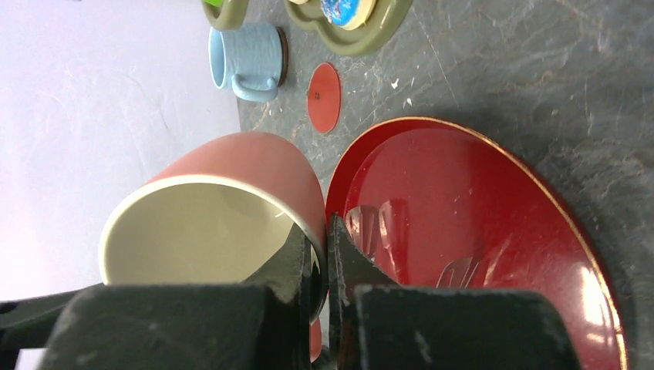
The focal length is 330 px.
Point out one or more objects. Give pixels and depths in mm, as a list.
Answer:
- red plate (478, 232): 253 mm
- pink mug (247, 165): 117 mm

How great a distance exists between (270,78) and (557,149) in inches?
15.24

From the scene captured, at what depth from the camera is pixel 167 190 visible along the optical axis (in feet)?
0.454

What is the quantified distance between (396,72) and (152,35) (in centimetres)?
64.0

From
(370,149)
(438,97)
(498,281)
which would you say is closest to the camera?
(498,281)

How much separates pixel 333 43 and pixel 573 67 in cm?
23.6

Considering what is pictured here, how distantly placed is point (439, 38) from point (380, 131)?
91 millimetres

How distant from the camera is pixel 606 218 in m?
0.185

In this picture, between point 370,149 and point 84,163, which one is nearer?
point 370,149

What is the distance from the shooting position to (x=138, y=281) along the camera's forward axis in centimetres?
13.3

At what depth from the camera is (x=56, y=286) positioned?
642 millimetres

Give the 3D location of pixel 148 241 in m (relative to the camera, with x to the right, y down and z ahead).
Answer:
(-0.073, 0.023, 0.137)

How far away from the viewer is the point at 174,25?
73.9 cm

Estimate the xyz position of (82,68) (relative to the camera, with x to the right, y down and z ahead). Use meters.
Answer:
(-0.484, -0.235, 0.656)

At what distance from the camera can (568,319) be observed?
8.09 inches

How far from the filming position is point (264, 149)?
0.434 feet

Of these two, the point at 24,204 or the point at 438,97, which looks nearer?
the point at 438,97

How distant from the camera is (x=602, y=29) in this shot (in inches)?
6.91
